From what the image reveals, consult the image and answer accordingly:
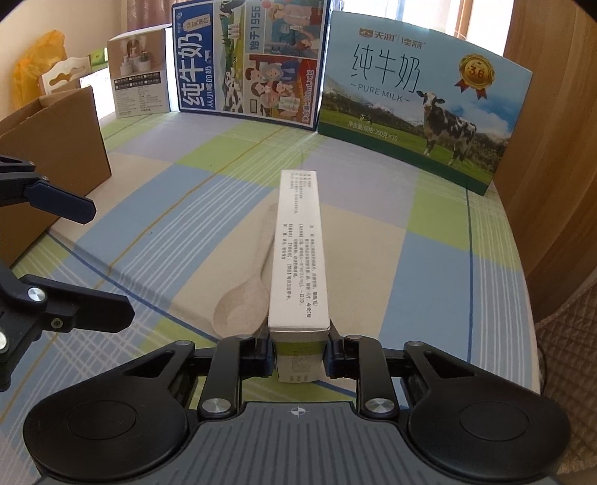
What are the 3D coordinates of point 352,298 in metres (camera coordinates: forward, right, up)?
(0.207, 0.041, -0.032)

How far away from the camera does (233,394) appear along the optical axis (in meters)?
0.061

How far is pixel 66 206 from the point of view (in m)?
0.140

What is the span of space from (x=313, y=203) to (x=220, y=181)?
18.6cm

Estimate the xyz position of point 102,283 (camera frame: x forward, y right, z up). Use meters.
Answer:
(0.195, -0.167, -0.024)

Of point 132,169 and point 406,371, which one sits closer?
point 406,371

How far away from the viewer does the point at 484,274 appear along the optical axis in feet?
0.761

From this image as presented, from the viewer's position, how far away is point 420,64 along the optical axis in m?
0.265

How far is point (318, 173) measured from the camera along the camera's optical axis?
32.4 cm

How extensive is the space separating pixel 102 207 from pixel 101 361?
0.190 metres

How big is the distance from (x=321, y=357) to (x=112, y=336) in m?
0.156

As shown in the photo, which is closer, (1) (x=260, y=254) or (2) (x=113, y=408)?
(2) (x=113, y=408)

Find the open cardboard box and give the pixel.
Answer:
(49, 149)

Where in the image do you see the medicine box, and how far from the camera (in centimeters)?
(299, 257), 12.2 centimeters

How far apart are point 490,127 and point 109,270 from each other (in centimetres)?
45.6

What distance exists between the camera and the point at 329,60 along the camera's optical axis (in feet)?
1.043

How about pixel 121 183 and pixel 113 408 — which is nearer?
pixel 113 408

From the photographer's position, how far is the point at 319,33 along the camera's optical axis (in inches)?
11.50

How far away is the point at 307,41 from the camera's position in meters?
0.306
